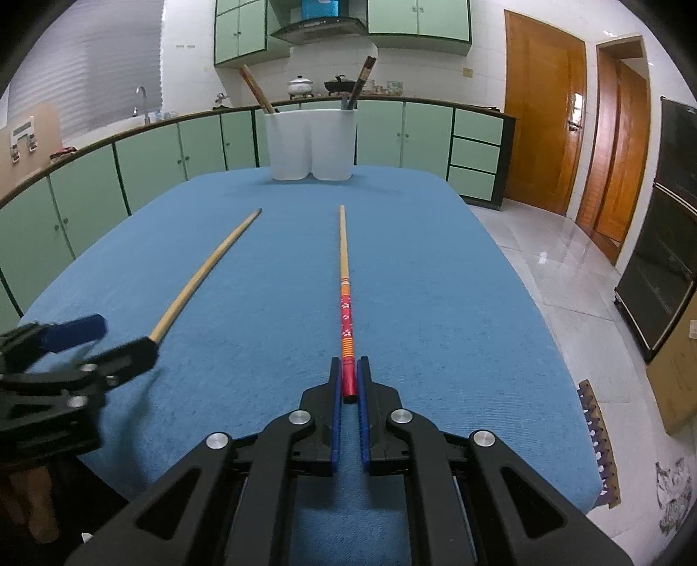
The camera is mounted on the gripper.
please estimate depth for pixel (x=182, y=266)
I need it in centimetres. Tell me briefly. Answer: Maybe 21 cm.
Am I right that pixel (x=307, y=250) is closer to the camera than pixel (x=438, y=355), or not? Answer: No
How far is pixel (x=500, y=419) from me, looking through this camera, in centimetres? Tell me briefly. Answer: Close to 11 cm.
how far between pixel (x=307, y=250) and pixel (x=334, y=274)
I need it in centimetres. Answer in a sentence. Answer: They're about 4 cm apart.
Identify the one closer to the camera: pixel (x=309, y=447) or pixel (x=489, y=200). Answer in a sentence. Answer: It looks like pixel (x=309, y=447) is nearer.
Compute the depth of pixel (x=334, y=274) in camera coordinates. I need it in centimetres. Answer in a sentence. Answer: It's roughly 20 cm from the lens.
